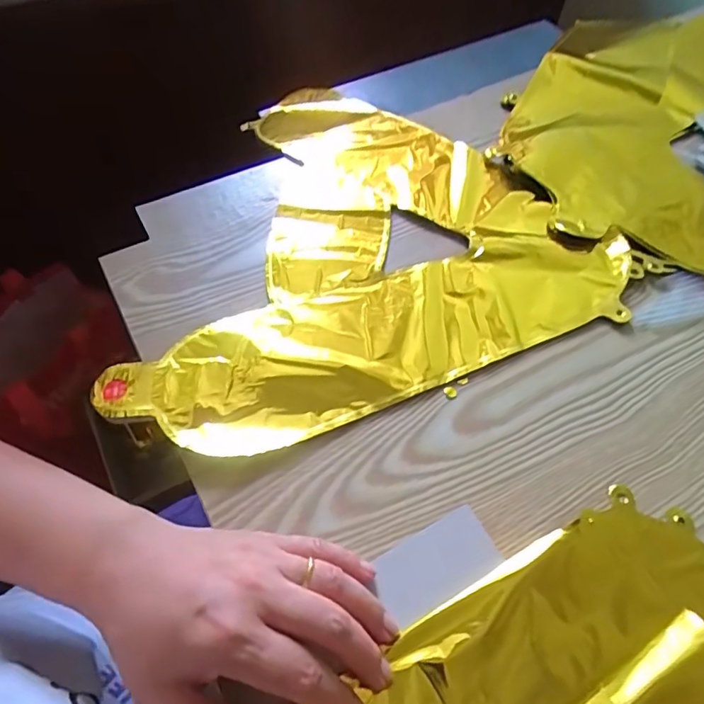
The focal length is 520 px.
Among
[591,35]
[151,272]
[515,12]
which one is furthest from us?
[515,12]

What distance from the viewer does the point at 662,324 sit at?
1.304 feet

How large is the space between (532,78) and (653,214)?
8.52 inches

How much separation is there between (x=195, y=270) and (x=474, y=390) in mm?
232

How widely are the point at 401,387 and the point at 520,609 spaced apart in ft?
0.490

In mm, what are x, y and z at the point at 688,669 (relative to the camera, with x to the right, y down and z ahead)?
(175, 165, 271)

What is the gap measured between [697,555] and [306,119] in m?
0.487

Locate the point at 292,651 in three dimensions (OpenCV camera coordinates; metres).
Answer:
(-0.027, 0.134, 0.231)

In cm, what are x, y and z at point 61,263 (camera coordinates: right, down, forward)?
(-48.4, -14.7, 86.4)

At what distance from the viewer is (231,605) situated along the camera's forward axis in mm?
231

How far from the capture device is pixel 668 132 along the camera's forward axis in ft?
1.741

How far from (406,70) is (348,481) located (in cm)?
50.6

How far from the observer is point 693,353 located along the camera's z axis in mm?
386

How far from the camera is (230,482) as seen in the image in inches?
12.42

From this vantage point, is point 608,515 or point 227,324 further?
point 227,324

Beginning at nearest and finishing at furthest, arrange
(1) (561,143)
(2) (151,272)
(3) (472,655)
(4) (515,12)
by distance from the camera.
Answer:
1. (3) (472,655)
2. (2) (151,272)
3. (1) (561,143)
4. (4) (515,12)

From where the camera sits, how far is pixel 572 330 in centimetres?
39.0

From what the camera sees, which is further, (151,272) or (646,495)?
(151,272)

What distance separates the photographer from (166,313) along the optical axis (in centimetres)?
38.5

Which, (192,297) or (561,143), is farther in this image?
(561,143)

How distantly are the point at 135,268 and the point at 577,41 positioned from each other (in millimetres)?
605

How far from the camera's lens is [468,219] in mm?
459

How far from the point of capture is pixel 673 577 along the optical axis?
298mm
